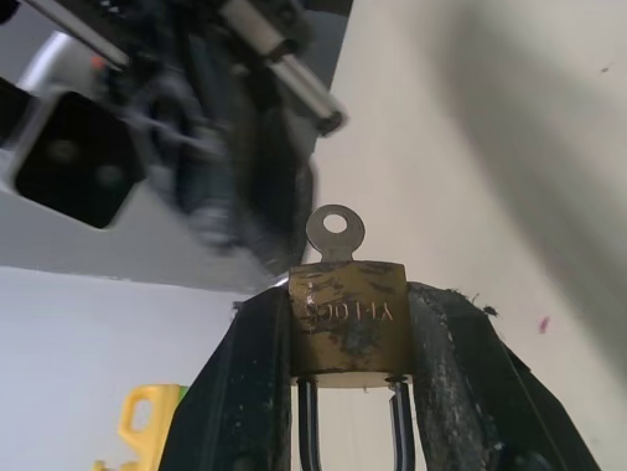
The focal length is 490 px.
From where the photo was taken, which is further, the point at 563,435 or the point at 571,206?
the point at 571,206

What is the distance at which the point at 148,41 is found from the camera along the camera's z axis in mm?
123

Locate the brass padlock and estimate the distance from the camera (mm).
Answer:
(347,319), 85 mm

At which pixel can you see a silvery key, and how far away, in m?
(335,229), 0.105 m

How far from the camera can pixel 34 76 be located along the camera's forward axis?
6.30 inches

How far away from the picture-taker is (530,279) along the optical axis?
0.182m

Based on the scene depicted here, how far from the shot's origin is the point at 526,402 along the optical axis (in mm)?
62

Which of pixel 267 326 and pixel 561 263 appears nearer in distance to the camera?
pixel 267 326

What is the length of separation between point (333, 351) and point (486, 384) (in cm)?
2.8

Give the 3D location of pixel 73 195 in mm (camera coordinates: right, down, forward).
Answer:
(-85, -14, 171)

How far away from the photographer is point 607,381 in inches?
5.50

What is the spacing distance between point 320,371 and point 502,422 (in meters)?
0.033

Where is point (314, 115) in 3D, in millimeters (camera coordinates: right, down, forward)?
(0, -33, 137)

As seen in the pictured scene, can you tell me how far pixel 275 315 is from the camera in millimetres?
82

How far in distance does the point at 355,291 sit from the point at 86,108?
0.406ft

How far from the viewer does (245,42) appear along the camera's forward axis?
0.392 feet

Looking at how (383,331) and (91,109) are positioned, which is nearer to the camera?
(383,331)

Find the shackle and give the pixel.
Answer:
(355, 460)

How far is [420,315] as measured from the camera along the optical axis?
86mm

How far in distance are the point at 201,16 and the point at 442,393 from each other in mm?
99
